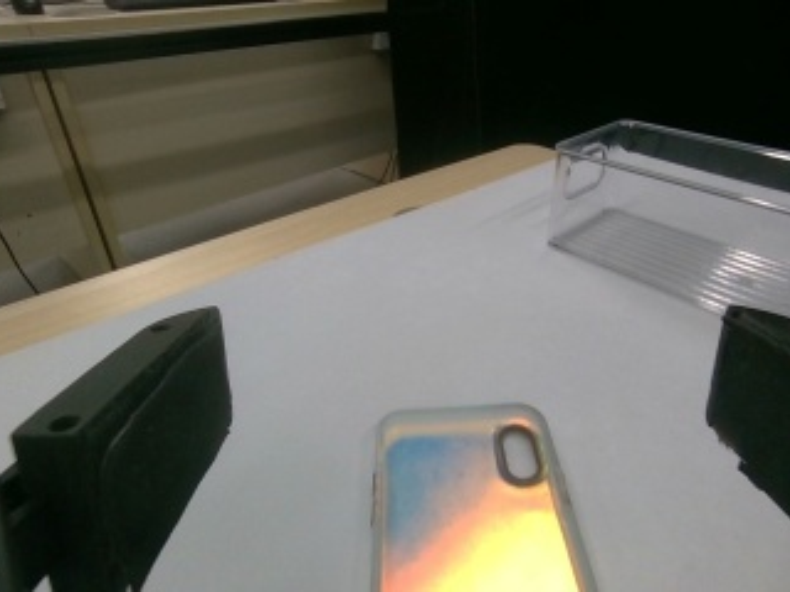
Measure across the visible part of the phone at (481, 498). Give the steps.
Physical size ~ 7.7 cm
Opposite edges: (374, 498), (569, 498)
Size in the image = 569 - 374 = 195 px
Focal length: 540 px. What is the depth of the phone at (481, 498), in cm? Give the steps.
Depth = focal length * physical size / size in the image = 540 * 7.7 / 195 = 21.3 cm
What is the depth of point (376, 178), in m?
1.871
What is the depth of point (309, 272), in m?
0.356
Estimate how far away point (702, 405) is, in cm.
25.6
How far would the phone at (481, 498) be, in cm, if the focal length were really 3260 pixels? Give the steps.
Depth = focal length * physical size / size in the image = 3260 * 7.7 / 195 = 128.7 cm
